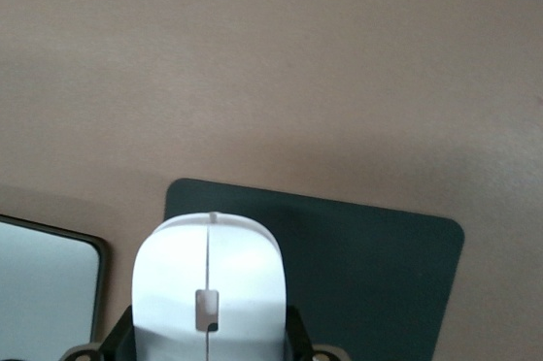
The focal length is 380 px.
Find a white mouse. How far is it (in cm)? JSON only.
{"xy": [209, 285], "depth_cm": 12.9}
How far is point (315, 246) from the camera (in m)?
0.209
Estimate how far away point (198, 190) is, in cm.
21.2
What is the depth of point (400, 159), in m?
0.197
